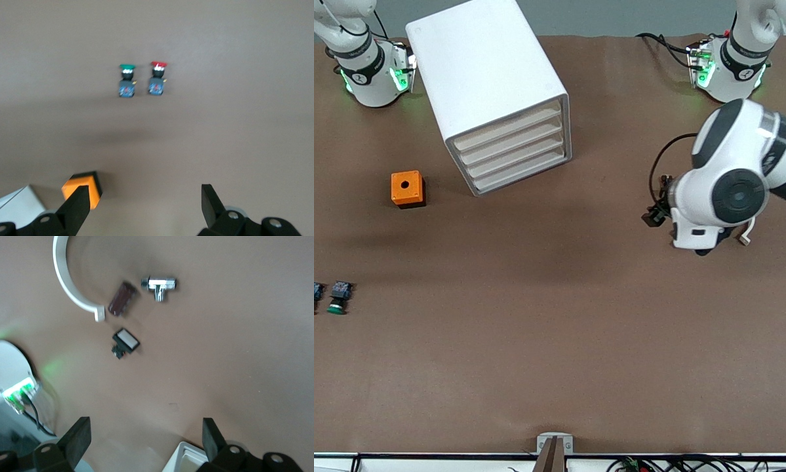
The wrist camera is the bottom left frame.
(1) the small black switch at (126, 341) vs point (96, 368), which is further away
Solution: Point (96, 368)
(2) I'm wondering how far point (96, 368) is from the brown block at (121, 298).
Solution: 0.210 m
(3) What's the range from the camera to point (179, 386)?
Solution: 0.415 m
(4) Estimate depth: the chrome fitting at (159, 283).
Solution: 0.311 m
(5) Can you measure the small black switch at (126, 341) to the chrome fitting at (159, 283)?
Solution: 0.129 m
